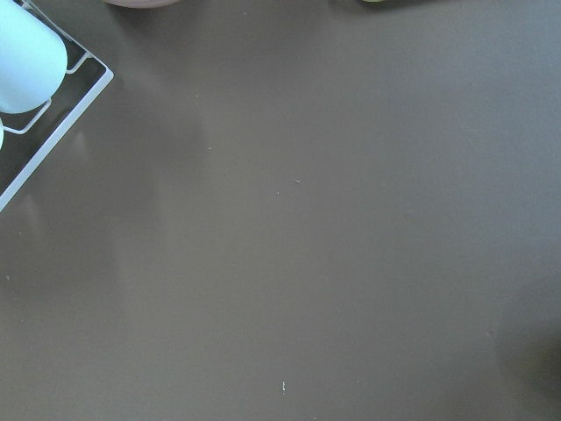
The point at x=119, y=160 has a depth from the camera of 388mm.
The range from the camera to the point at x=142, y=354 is 379mm.
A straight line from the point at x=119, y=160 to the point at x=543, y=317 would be 434mm long.
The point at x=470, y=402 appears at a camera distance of 386mm.
